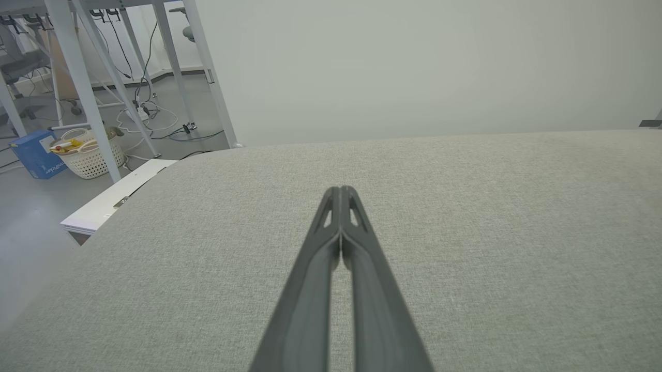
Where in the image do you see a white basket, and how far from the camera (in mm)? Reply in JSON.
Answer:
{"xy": [88, 152], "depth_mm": 1086}

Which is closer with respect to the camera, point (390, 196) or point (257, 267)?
point (257, 267)

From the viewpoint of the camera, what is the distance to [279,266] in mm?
250

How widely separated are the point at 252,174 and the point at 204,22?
1.437ft

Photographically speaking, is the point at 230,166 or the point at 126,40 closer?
the point at 230,166

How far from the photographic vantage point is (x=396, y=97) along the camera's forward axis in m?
0.65

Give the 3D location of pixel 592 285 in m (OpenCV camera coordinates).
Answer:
(0.227, 0.095, 0.207)

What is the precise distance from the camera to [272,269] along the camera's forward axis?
248mm

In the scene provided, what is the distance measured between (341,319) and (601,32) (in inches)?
32.05

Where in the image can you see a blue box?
(34, 159)

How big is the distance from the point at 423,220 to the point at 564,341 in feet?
0.48

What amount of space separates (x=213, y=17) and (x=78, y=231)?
636mm

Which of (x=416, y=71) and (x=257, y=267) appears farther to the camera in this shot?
(x=416, y=71)

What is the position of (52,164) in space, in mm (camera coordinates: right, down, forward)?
(-1413, -67, 1204)

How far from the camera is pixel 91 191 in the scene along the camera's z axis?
3.651 feet

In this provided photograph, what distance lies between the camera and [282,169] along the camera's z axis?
39.6 cm

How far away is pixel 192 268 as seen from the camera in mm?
257

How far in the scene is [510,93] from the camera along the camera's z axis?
628 mm

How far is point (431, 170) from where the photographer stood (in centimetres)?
36.0
